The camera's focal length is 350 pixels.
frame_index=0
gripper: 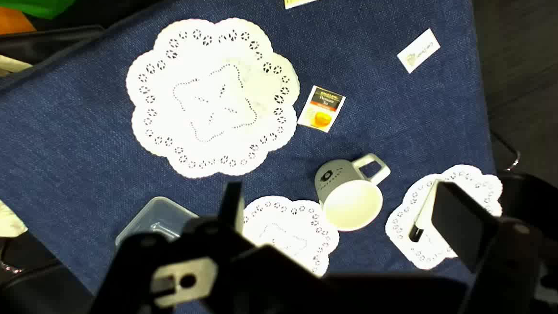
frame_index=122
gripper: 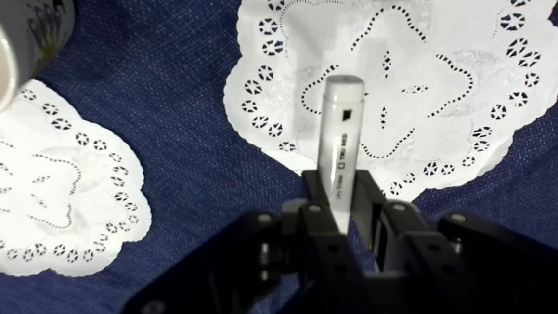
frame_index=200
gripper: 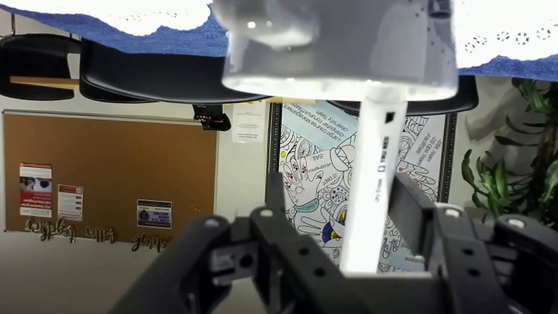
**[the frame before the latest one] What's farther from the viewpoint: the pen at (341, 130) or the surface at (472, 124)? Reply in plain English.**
Between the surface at (472, 124) and the pen at (341, 130), the one that lies farther from the camera is the surface at (472, 124).

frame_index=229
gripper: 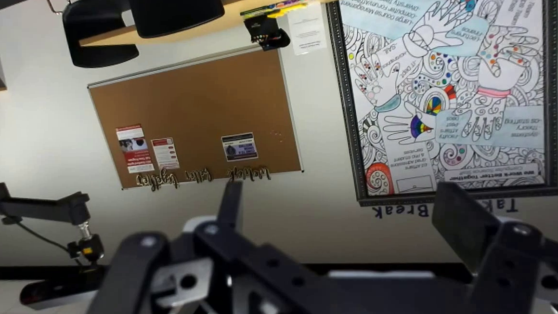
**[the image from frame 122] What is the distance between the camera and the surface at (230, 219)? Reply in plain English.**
Seen from the camera, the surface at (230, 219) lies at a depth of 14.3 inches.

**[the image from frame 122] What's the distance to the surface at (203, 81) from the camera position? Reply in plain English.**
The camera sees the surface at (203, 81) at a depth of 10.5 inches.

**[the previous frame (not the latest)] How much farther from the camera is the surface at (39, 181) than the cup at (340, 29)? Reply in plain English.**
The depth of the surface at (39, 181) exceeds that of the cup at (340, 29) by 114.8 inches.

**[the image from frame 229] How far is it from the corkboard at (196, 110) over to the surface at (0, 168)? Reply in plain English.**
The distance of the corkboard at (196, 110) from the surface at (0, 168) is about 105.9 inches.

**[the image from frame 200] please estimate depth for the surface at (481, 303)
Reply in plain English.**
Seen from the camera, the surface at (481, 303) lies at a depth of 3.0 inches.

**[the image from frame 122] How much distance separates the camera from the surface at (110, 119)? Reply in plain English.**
The surface at (110, 119) has a depth from the camera of 11.4 inches.

